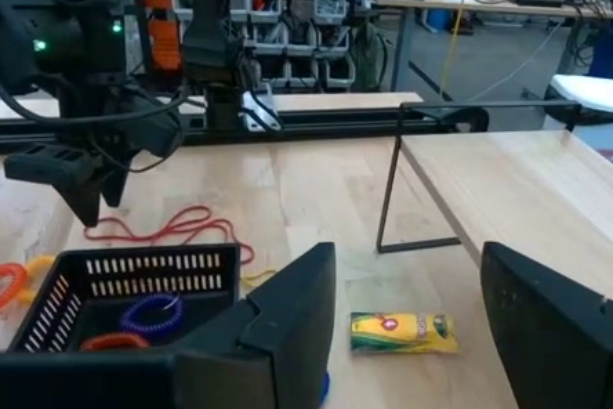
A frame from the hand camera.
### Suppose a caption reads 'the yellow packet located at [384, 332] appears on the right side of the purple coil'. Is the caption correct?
Yes.

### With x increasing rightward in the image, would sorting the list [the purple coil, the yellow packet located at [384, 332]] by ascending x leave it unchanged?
Yes.

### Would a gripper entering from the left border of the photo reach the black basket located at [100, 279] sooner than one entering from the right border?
Yes.

